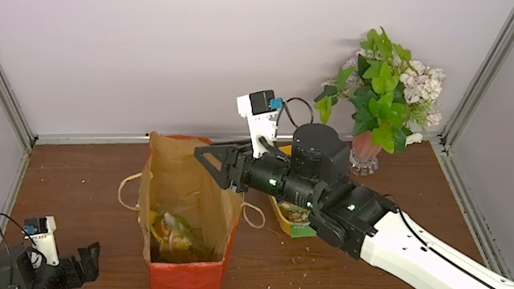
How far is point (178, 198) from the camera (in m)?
1.039
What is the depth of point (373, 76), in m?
0.886
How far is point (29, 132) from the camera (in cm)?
125.5
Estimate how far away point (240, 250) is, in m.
1.017
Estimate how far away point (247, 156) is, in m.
0.604
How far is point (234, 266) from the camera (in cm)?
99.2
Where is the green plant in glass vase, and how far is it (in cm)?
(383, 85), 88.8 cm
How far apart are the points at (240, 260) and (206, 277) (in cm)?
29.6
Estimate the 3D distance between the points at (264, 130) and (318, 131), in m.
0.090
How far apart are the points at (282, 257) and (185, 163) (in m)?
0.307
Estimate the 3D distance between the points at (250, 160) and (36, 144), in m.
0.851
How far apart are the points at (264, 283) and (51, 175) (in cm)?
62.4
